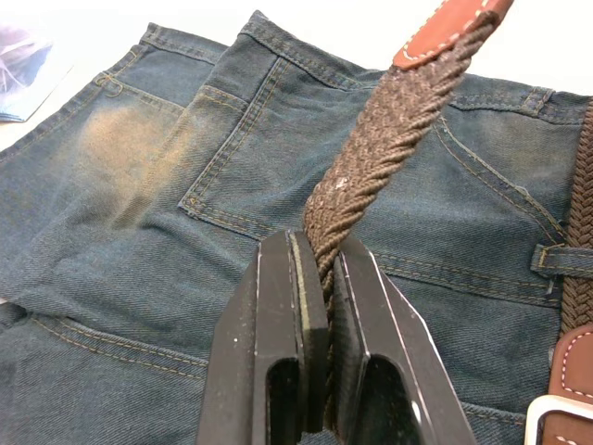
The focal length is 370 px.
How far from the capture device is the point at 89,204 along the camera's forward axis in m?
0.28

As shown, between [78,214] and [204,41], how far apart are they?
22.5cm

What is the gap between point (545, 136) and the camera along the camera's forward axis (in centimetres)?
22.5

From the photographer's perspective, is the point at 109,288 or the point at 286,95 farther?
the point at 286,95

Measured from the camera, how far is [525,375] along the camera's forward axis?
15.7 centimetres

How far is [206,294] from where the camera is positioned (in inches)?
7.92

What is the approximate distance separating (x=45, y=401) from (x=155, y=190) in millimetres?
145

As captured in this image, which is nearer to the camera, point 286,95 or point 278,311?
point 278,311

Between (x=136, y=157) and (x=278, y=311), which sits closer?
(x=278, y=311)

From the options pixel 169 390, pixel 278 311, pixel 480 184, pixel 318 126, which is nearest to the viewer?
pixel 278 311

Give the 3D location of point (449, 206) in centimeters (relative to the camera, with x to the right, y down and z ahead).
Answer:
(9.1, -0.8, 21.6)

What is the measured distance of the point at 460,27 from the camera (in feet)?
0.24

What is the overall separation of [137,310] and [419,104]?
0.18 m

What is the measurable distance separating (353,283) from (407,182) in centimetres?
18.2

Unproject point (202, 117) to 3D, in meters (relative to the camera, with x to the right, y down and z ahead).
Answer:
(-0.077, -0.086, 0.305)

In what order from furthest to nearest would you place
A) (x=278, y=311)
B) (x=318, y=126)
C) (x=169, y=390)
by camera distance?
(x=318, y=126), (x=169, y=390), (x=278, y=311)

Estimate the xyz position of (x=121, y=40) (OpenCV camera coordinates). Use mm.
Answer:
(-202, -210, 426)

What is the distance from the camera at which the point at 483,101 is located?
258mm

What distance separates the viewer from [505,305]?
175mm

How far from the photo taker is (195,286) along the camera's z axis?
0.20 m

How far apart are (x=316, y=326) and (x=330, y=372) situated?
1.4 centimetres

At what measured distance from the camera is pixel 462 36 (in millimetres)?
71

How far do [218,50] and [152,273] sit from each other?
25.8 centimetres
